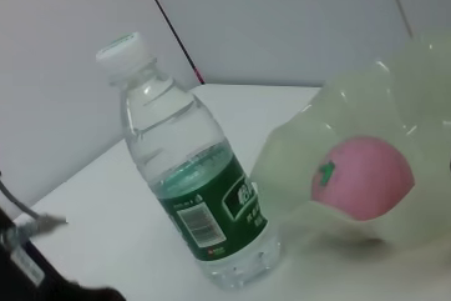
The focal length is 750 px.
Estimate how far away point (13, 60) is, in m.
0.842
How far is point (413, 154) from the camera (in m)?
0.542
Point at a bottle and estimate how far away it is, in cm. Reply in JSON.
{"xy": [180, 149], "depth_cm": 46.6}
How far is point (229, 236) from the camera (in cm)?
48.8
